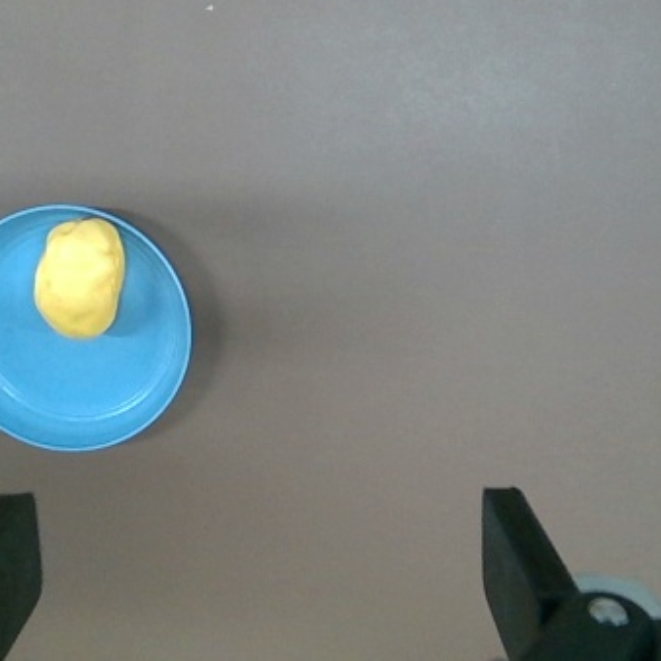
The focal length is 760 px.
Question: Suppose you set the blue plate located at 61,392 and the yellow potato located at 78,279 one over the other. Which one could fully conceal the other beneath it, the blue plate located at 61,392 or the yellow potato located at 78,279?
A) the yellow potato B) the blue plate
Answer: B) the blue plate

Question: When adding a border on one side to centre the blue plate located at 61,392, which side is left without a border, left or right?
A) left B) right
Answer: B) right

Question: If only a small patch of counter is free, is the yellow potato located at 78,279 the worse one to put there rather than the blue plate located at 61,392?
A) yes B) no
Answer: B) no

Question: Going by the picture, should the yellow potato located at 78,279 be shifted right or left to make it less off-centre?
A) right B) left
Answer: A) right

